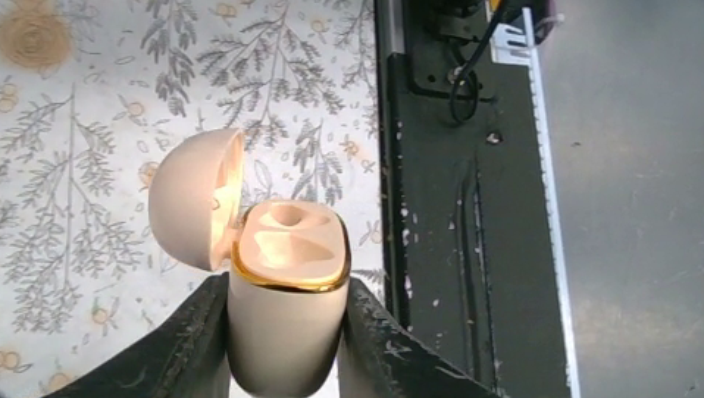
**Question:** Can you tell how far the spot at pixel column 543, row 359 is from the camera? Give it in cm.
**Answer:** about 44.7 centimetres

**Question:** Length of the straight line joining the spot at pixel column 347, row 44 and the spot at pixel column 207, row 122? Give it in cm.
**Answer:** about 12.6 centimetres

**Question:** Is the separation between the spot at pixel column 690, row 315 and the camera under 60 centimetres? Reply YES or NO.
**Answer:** YES

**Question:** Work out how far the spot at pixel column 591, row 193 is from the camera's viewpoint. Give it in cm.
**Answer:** about 50.8 centimetres

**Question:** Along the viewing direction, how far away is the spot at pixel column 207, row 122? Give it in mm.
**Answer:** about 409 millimetres

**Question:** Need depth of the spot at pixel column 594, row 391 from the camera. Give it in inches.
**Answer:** about 18.0 inches

